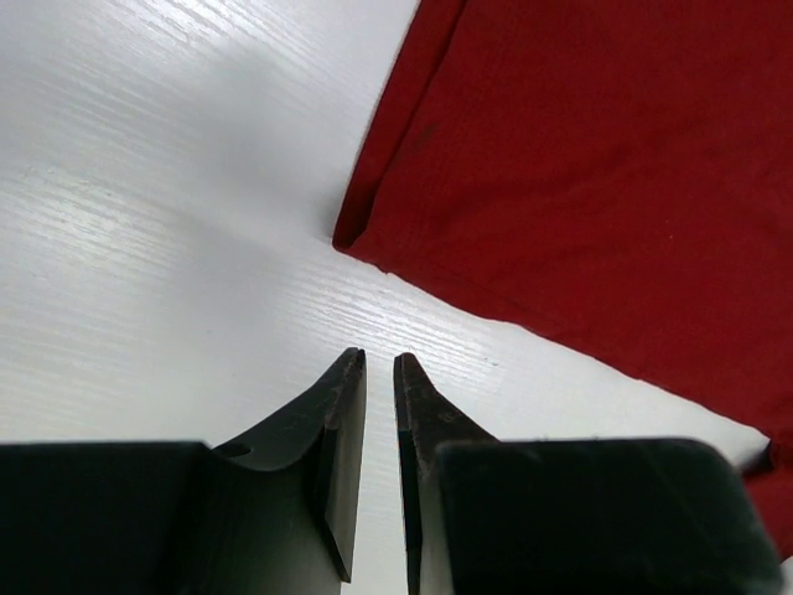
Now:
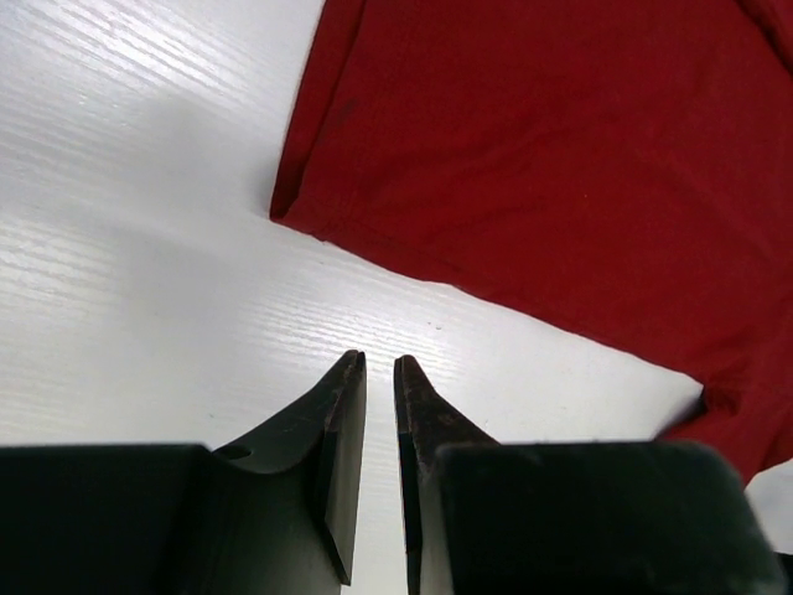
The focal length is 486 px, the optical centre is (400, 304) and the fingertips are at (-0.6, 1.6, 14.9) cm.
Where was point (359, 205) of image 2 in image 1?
[429, 239]
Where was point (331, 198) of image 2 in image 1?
[400, 232]
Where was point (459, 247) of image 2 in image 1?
[528, 285]
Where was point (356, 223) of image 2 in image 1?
[424, 259]
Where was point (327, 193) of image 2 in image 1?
[397, 226]
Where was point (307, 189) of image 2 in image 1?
[376, 221]
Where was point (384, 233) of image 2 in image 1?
[452, 269]
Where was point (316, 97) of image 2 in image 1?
[394, 119]
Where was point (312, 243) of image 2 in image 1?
[375, 273]
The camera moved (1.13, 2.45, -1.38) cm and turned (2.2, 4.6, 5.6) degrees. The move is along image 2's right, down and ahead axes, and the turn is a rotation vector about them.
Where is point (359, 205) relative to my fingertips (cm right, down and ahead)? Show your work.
Same point in image 1: (429, 239)
Lens distortion: small
Corrected for the turn = (429, 239) rotated by (-2.2, -4.6, -5.6) degrees = (384, 257)
Disparity in y = 257 - 205 = 52 px
Pixels from centre = 257 - 304 = -47 px
Depth = (focal length · move down - pixels from centre · move ahead) / disparity = (486 · 2.45 - (-47) · (-1.38)) / 52 = (1190.7 - 64.86) / 52 = 1125.84 / 52 = 21.7 cm
Right of the camera = (x - centre x) · depth / focal length = (359 - 400) · 21.7 / 486 = -1.8 cm
Down from the camera = (y - centre y) · depth / focal length = (205 - 304) · 21.7 / 486 = -4.4 cm
From the fingertips = (right, down, depth) - fingertips = (-1.8, -4.4, 21.7) - (-0.6, 1.6, 14.9) = (-1.2, -6.0, 6.8) cm
If I closed now, would that point be between the fingertips? no
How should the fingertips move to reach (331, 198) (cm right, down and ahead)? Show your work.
Same point in image 1: (400, 232)
Lens distortion: small
Corrected for the turn = (400, 232) rotated by (-2.2, -4.6, -5.6) degrees = (355, 253)
Disparity in y = 253 - 198 = 55 px
Pixels from centre = 253 - 304 = -51 px
Depth = (focal length · move down - pixels from centre · move ahead) / disparity = (486 · 2.45 - (-51) · (-1.38)) / 55 = (1190.7 - 70.38) / 55 = 1120.32 / 55 = 20.4 cm
Right of the camera = (x - centre x) · depth / focal length = (331 - 400) · 20.4 / 486 = -2.9 cm
Down from the camera = (y - centre y) · depth / focal length = (198 - 304) · 20.4 / 486 = -4.4 cm
From the fingertips = (right, down, depth) - fingertips = (-2.9, -4.4, 20.4) - (-0.6, 1.6, 14.9) = (-2.3, -6.0, 5.5) cm
If I closed now, would that point be between the fingertips? no
